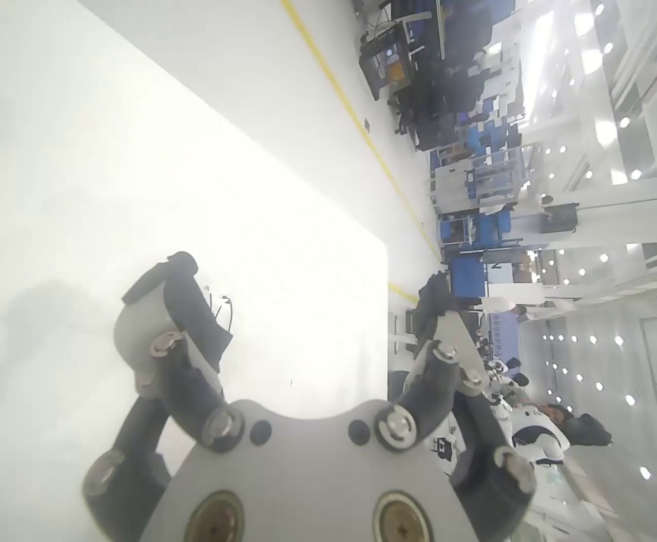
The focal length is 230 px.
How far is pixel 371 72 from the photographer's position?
2530 millimetres

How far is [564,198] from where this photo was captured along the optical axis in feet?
13.872

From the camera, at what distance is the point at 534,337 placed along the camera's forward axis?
5295 mm

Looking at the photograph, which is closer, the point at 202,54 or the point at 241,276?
the point at 241,276

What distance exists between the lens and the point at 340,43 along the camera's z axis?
2.150 meters

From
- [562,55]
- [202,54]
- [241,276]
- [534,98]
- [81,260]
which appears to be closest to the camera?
[81,260]

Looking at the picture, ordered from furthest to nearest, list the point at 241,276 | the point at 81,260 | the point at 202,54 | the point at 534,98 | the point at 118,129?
1. the point at 534,98
2. the point at 202,54
3. the point at 241,276
4. the point at 118,129
5. the point at 81,260

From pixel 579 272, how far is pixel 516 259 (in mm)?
1383

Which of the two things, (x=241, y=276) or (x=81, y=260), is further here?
(x=241, y=276)

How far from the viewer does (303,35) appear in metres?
1.680

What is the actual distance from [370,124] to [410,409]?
3177 mm

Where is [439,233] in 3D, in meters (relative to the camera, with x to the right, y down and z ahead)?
(2.892, -0.840, 5.351)

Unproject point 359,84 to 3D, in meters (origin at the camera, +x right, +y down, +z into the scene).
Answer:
(0.461, -1.975, 2.455)

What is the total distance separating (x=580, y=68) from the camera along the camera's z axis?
136.97 inches

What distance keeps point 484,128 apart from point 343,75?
11.663 ft

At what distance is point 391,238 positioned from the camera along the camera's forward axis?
3127 mm

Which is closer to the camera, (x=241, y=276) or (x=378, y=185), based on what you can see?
(x=241, y=276)

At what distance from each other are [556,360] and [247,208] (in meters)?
7.399

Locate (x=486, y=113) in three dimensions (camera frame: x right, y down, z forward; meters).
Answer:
(2.827, -2.581, 3.789)

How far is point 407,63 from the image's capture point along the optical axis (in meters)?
2.494

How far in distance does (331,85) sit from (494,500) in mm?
2558

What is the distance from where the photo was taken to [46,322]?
18.2 centimetres

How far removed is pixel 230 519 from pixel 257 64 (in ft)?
5.860
